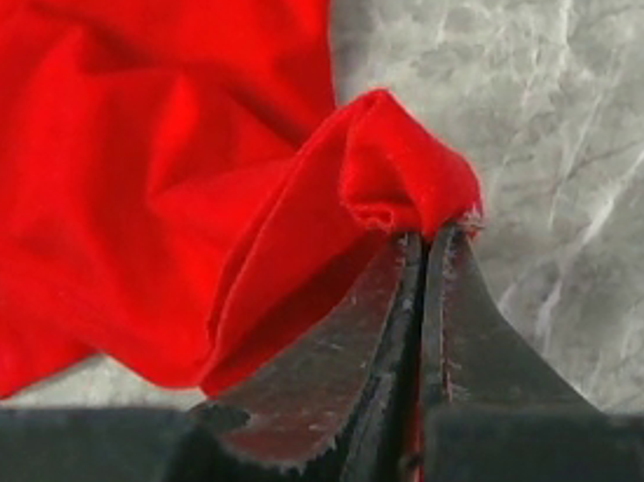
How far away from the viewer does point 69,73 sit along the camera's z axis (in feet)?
1.07

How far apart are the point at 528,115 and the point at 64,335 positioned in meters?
0.19

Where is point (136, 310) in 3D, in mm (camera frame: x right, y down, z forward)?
(-58, 21, 314)

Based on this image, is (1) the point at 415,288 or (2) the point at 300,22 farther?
(2) the point at 300,22

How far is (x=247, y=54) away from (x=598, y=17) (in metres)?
0.14

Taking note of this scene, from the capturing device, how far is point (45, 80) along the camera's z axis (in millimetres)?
330

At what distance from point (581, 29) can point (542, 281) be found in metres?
0.10

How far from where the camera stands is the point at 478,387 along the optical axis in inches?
3.36

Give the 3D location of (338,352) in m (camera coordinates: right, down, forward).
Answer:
(0.002, 0.011, 0.097)

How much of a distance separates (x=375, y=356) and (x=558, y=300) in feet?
0.83

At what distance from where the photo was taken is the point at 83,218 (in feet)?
1.03

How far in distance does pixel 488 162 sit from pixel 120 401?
0.525 feet

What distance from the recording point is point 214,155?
32.7 centimetres

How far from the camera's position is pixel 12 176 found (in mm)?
328

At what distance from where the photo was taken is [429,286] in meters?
0.12

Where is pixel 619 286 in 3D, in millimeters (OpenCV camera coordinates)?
(109, 17, 332)

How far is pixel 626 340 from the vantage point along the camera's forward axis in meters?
0.33

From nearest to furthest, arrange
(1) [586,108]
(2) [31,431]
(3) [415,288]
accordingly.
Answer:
(2) [31,431]
(3) [415,288]
(1) [586,108]

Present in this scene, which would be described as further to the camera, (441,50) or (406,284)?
(441,50)

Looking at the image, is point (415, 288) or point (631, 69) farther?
point (631, 69)

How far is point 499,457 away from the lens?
34mm

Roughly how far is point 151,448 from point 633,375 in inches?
12.50

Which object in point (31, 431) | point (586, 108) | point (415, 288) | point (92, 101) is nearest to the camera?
point (31, 431)
